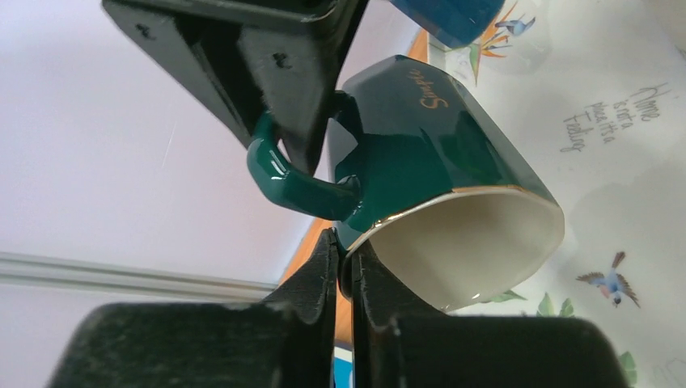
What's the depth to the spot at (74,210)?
46.8 centimetres
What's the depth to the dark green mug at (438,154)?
11.7 centimetres
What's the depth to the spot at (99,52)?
37.6 centimetres
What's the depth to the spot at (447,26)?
34.2 centimetres
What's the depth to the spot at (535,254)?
13.6 centimetres
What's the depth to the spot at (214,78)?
10.2 centimetres
